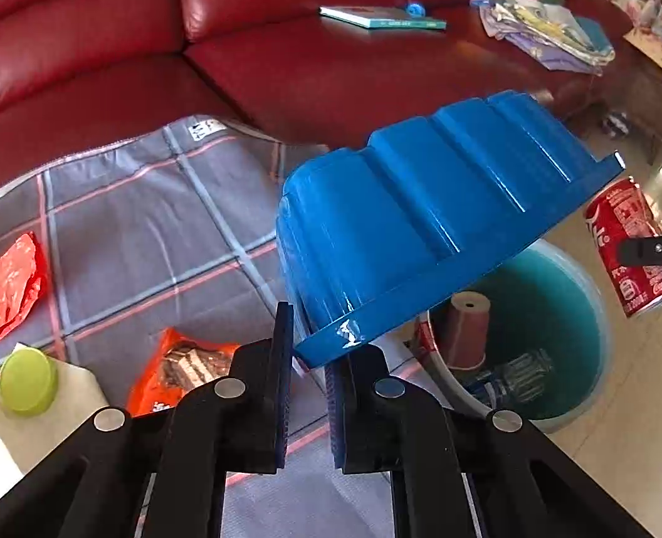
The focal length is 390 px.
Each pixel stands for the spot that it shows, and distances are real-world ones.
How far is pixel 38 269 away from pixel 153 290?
0.349ft

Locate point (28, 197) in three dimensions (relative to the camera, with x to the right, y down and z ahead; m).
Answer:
(-0.345, -0.070, 0.336)

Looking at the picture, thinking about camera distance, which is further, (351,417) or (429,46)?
(429,46)

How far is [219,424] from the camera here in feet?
0.222

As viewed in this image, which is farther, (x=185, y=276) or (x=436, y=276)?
(x=185, y=276)

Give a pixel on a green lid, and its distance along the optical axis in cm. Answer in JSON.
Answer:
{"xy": [29, 380], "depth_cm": 21.6}

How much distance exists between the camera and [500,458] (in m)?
0.060

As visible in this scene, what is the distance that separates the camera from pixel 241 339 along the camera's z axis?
271mm

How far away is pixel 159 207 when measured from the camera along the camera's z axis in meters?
0.343

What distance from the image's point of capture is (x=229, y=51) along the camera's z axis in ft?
2.375

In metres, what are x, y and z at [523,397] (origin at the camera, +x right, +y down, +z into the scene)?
(0.224, 0.155, 0.393)

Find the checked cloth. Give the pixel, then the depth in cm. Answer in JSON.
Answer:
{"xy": [165, 212], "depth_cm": 34.0}

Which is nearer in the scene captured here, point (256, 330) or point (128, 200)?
point (256, 330)

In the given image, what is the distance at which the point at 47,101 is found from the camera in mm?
576

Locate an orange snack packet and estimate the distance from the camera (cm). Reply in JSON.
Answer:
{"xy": [184, 369], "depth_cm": 23.4}

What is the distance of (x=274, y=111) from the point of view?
0.566 metres

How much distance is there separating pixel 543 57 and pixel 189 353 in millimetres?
1050

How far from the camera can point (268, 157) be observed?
0.485 m

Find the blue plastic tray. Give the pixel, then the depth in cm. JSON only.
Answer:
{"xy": [441, 212], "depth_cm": 9.2}

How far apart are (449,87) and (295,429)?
676 mm

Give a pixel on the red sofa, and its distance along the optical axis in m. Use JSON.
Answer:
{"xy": [65, 18], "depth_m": 0.569}

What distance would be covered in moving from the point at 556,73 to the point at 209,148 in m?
0.929

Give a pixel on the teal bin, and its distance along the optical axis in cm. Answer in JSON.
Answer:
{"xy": [560, 313], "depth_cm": 42.5}
